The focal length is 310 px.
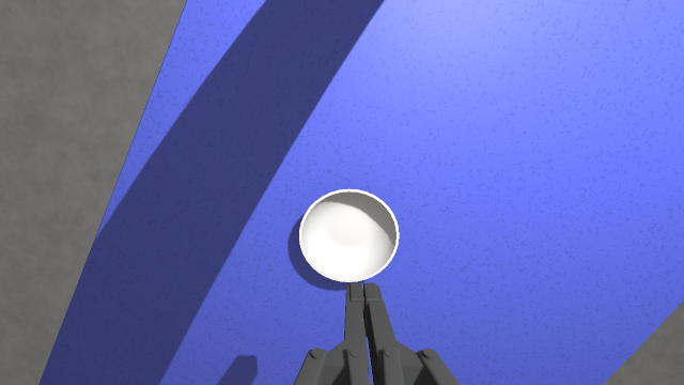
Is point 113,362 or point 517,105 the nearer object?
point 517,105

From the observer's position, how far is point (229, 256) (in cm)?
39.5

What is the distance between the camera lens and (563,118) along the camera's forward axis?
35.3 centimetres

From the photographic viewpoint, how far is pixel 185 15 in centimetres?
32.5

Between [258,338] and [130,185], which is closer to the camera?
[130,185]

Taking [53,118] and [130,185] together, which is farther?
[53,118]

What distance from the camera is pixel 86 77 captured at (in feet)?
2.983

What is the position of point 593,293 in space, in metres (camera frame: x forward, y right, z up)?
(0.411, 0.336, -0.135)

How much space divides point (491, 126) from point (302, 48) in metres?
0.229

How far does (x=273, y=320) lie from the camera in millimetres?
419

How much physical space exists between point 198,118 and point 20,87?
99.8 centimetres

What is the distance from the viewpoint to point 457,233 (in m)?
0.388

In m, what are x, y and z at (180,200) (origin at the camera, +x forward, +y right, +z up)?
(0.376, -0.198, -0.010)

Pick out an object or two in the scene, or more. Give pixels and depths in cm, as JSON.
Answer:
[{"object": "bowl", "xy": [348, 235], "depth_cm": 38.4}]

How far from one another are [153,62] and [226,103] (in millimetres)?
748

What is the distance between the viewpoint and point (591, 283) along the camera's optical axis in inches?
16.02

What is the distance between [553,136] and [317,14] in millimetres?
299

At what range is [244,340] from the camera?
0.428m
